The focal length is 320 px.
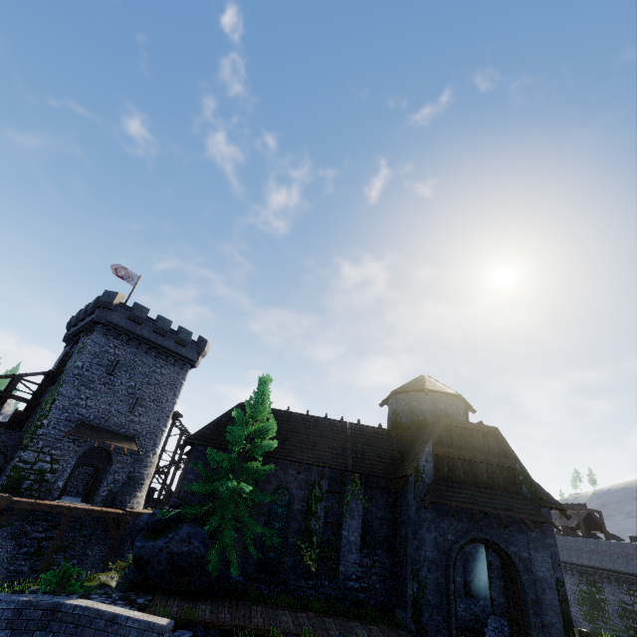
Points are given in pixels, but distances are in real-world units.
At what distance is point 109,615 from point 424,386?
19.1 metres

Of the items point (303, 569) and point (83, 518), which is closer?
point (303, 569)

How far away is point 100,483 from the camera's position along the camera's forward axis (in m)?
27.3

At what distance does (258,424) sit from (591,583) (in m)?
45.0

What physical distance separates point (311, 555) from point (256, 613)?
4.77m

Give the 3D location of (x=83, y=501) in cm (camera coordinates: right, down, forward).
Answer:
(-1946, 1510, 2633)

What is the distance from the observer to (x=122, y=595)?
11.0 m

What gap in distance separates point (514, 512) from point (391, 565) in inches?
262

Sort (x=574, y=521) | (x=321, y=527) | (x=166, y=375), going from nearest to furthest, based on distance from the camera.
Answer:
(x=321, y=527), (x=166, y=375), (x=574, y=521)

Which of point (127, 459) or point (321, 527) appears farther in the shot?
point (127, 459)

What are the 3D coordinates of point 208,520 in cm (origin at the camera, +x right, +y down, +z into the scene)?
(-497, 910, 1438)

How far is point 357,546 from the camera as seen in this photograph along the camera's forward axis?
1650 centimetres

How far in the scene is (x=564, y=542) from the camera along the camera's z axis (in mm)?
38719

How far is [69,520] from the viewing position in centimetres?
2250

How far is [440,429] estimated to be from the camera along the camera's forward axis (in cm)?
1723

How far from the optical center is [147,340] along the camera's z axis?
3195 centimetres

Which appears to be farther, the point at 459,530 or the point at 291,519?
the point at 291,519

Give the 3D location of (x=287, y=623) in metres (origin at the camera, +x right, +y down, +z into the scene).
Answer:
(-1.12, 10.92, 11.40)

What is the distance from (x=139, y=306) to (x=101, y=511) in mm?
17505

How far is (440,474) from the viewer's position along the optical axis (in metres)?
16.1

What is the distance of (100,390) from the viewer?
92.4ft

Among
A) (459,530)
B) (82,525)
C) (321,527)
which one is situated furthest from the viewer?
(82,525)

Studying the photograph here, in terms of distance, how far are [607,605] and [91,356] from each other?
56948 mm
